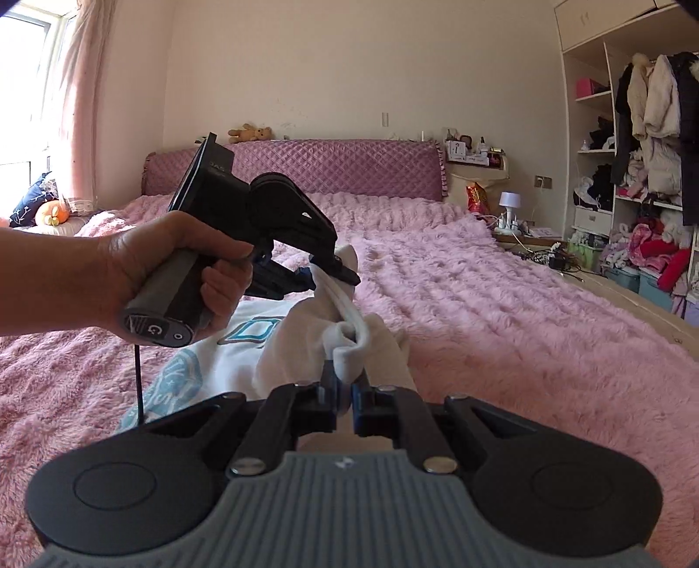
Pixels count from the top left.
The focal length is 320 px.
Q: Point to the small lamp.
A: (509, 203)
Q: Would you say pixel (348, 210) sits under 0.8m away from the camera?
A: no
